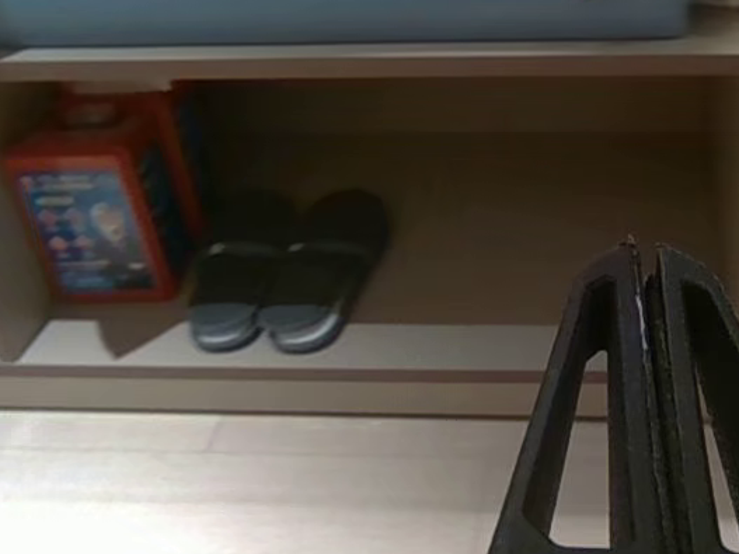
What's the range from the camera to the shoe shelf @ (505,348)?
~0.989m

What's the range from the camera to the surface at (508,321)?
~1.021m

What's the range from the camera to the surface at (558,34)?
~0.740m

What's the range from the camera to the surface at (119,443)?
~1.081m

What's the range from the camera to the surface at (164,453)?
~1.057m

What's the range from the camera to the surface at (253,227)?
~1.174m

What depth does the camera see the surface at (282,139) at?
~1.397m

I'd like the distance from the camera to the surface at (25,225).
~1.110m

